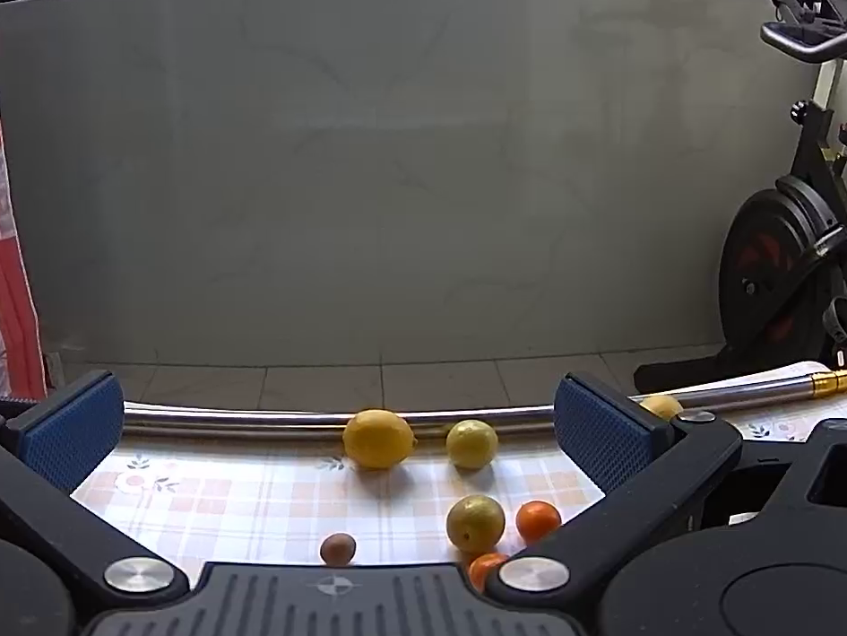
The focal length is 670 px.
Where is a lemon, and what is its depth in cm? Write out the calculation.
Position in the image: (375, 436)
Edge pixels: (355, 461), (400, 416)
Apparent span = sqrt((400 - 355)^2 + (461 - 416)^2) = 64 px
Actual span ≈ 5.7 cm
Distance from the camera = focal length * actual span / apparent span = 670 * 5.7 / 64 = 59.7 cm
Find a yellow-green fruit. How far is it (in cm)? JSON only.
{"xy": [475, 521], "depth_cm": 46.6}
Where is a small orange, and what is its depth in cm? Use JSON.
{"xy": [540, 517], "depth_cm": 47.4}
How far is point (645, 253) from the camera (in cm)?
161.4
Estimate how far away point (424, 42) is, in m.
1.486
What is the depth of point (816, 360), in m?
1.097
